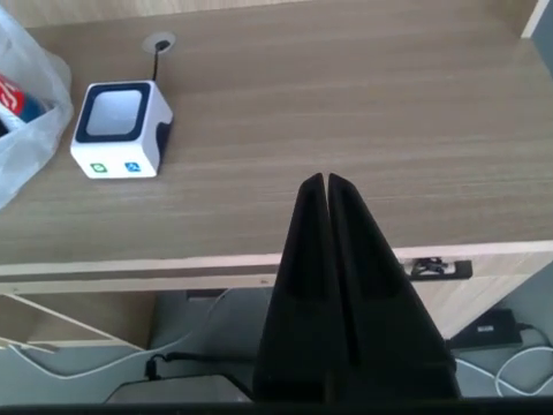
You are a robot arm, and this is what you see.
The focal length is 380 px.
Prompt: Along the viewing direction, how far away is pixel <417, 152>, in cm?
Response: 47.3 cm

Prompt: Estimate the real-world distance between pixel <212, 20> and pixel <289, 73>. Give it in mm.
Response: 206 mm

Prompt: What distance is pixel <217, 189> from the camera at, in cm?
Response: 47.7 cm

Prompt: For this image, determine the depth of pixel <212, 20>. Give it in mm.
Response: 669 mm

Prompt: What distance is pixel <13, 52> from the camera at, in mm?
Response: 584 mm

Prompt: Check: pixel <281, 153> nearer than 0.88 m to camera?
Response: yes

